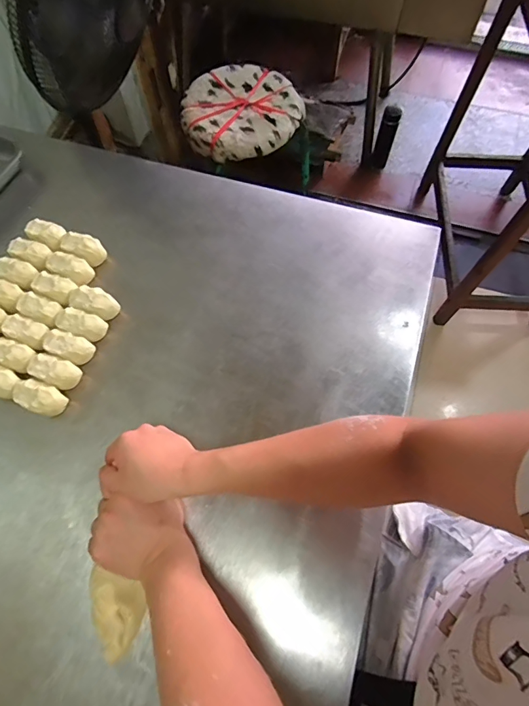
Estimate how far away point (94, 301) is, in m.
0.639
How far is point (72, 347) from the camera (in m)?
0.616
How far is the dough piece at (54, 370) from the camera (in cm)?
62.2
